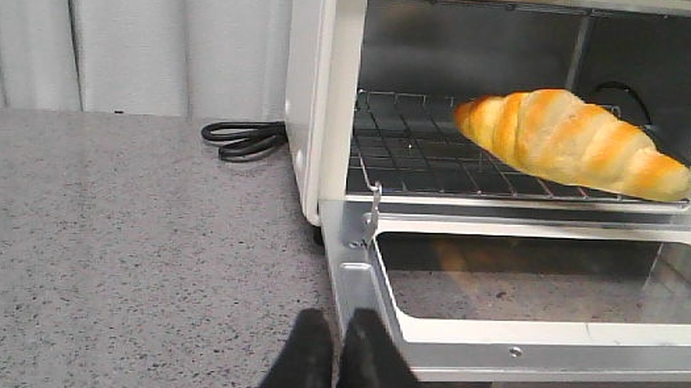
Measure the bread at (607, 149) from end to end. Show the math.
Real size ≈ 15.0 cm
Endpoints: (459, 105), (688, 174)
Size in pixels = √((688 - 459)² + (174 - 105)²) = 239 px
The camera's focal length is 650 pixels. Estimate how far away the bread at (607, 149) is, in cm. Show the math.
Depth = focal length × real size / size in pixels = 650 × 15.0 / 239 = 40.8 cm
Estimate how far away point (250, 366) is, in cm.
34.1
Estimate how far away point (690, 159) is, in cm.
49.1
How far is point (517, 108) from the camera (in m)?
0.42
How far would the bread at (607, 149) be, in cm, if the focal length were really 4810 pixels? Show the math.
Depth = focal length × real size / size in pixels = 4810 × 15.0 / 239 = 301.9 cm
